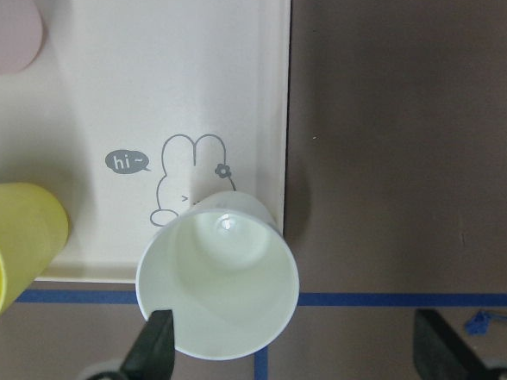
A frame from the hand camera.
Quick one: depth of the cup near (219, 267)?
=> 0.274 m
Looking at the image, is the cup near (219, 267) situated on the gripper's left or right?
=> Left
